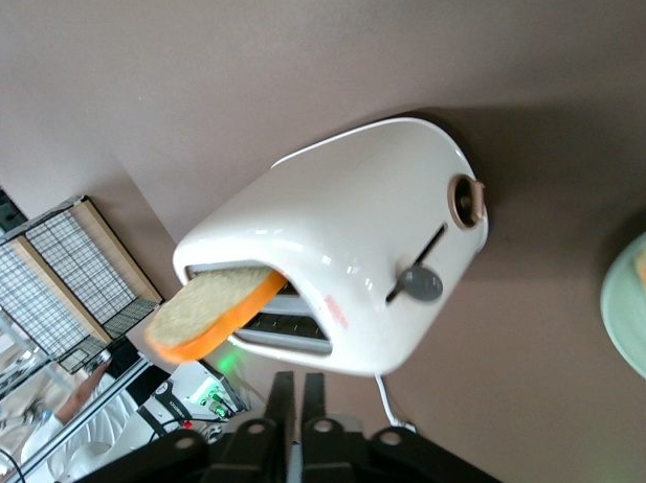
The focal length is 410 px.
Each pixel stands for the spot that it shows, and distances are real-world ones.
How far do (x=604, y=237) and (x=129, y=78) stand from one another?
551 mm

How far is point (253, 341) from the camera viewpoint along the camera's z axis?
1.198 ft

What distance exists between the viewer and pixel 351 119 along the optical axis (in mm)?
355

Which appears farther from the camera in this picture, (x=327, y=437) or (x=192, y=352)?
(x=192, y=352)

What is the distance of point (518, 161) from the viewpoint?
289 mm

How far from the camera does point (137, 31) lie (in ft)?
1.501

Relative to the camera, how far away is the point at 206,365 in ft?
3.717

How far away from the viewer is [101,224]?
2.989 feet

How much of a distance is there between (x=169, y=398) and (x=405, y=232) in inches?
40.82

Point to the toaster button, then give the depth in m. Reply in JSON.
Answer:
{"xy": [421, 283], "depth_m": 0.217}

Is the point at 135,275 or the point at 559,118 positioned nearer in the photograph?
the point at 559,118

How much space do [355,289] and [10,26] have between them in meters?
0.738

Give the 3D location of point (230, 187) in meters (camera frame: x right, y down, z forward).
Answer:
(-0.121, -0.071, 0.531)

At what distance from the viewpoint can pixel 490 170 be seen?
1.005 ft

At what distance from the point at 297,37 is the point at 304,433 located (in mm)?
322

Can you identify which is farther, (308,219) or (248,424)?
(308,219)

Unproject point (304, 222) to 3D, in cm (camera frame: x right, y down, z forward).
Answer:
(-1.1, -1.1, 23.2)

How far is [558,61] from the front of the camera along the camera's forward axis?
0.789 ft
